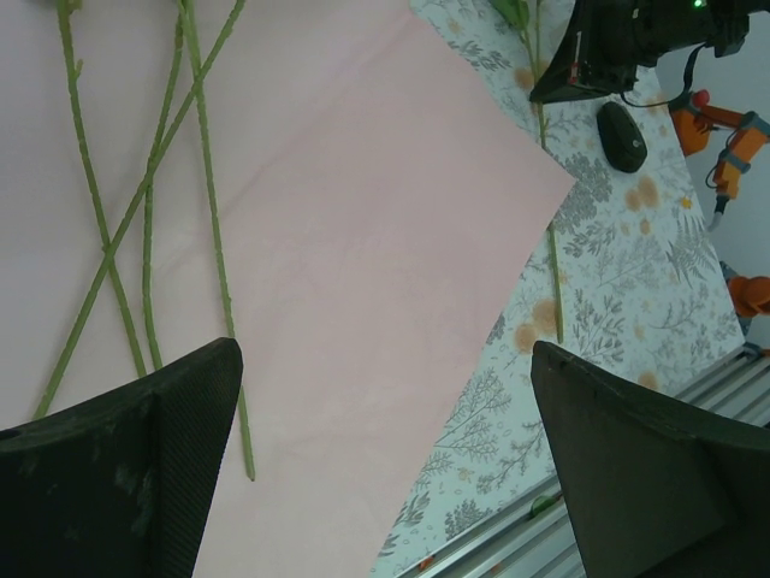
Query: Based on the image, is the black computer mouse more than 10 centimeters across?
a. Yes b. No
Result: b.
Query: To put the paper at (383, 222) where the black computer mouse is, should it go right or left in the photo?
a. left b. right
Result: b.
